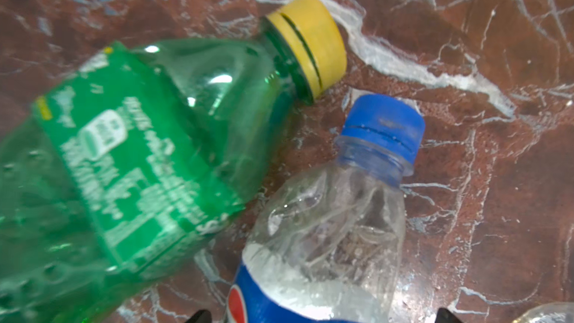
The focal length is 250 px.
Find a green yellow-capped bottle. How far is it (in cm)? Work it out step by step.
Position in the image: (121, 176)
Opposite edges: (61, 82), (191, 255)
Span in the image = √((191 - 61)² + (255 - 82)²) = 216 px
Physical span ≈ 6.5 cm
Distance = focal length × physical span / span in the image = 250 × 6.5 / 216 = 7.5 cm
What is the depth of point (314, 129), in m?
0.11
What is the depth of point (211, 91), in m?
0.08
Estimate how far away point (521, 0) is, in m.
0.11
